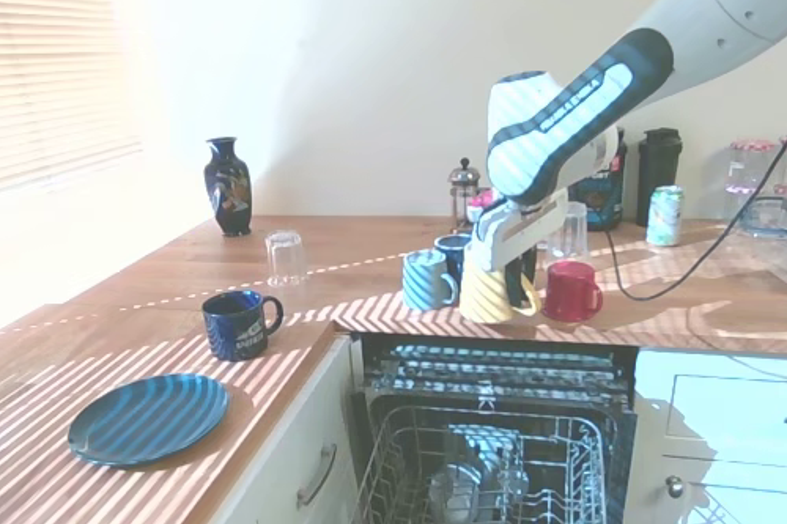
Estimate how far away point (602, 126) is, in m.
0.643
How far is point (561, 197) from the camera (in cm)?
95.3
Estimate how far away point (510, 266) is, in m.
0.952
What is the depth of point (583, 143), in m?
0.666
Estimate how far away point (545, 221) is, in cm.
94.8
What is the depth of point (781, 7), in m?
0.522
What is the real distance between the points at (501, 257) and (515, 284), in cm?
9.0
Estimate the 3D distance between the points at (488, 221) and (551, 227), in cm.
15.0
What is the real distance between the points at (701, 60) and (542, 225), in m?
0.385
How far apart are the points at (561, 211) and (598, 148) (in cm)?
21.7
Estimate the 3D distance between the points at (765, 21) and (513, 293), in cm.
51.8
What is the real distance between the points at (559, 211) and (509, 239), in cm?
12.8
